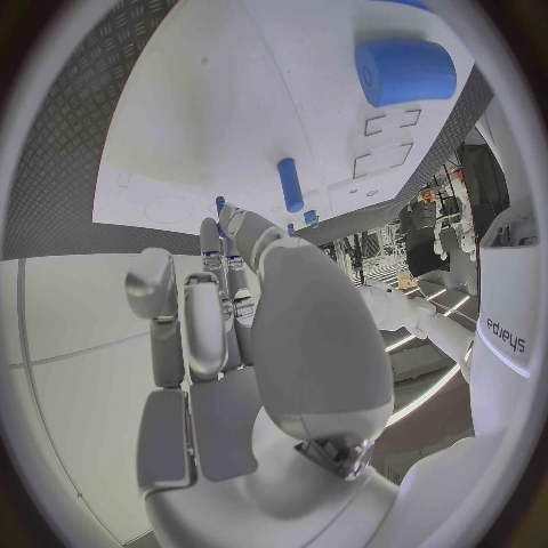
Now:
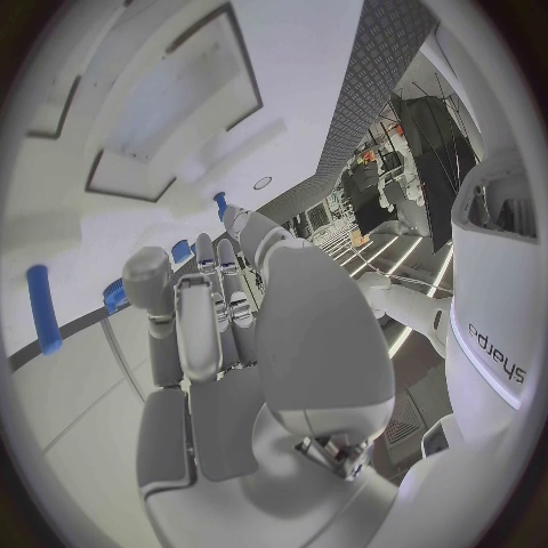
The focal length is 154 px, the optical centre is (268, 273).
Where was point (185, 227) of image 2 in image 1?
[323, 201]
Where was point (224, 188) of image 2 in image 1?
[357, 187]
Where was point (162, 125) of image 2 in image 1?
[377, 152]
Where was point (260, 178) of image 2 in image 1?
[371, 189]
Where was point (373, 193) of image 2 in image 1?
[429, 236]
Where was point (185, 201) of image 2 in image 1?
[341, 184]
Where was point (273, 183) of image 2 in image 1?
[373, 195]
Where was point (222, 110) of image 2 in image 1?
[392, 158]
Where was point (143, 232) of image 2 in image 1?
[310, 189]
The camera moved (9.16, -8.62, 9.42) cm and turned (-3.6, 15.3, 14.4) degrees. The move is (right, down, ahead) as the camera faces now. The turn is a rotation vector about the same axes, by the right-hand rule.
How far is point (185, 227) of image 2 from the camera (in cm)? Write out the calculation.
Match in image 1: (323, 201)
Lens distortion: too large to triangulate
Depth by eye ≈ 15.5 cm
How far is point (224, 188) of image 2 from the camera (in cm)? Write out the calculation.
Match in image 1: (357, 187)
Lens distortion: too large to triangulate
Depth by eye ≈ 13.1 cm
